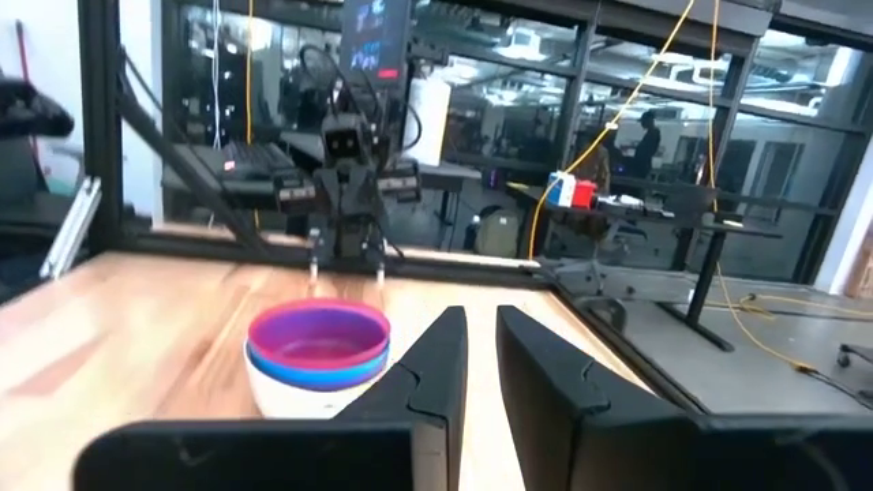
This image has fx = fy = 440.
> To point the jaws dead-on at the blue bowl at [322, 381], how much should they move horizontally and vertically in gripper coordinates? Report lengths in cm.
Left: 10.0 cm, then down: 15.1 cm.
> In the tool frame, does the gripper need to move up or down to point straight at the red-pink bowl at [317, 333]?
Down.
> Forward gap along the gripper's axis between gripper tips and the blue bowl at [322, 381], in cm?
17.4 cm.
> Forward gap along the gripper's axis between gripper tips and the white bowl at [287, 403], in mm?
160 mm.
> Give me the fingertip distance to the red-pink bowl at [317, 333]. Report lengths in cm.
35.2 cm.
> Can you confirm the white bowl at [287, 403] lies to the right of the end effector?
No.
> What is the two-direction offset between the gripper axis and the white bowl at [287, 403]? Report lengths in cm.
Left: 12.3 cm, then down: 15.9 cm.
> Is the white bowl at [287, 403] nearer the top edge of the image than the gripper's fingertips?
No.
